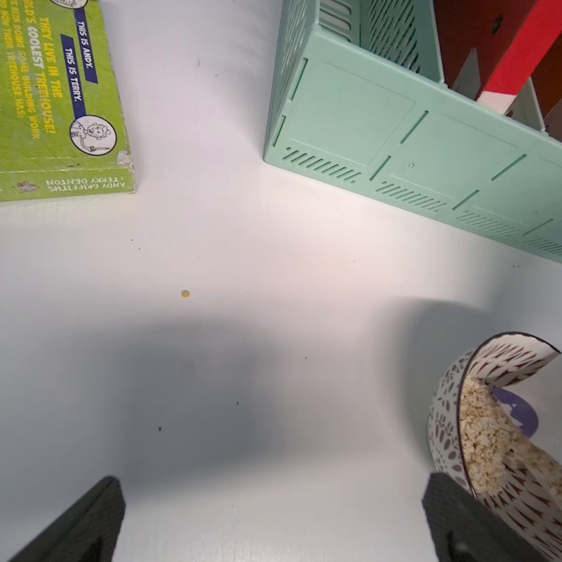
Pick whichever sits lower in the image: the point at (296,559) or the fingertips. the point at (296,559)
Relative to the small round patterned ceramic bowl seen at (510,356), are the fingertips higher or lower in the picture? lower
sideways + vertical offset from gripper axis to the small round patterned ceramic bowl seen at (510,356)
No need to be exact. right by 0.15 m, down by 0.03 m
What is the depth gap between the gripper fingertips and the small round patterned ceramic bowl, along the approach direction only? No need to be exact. approximately 0.10 m
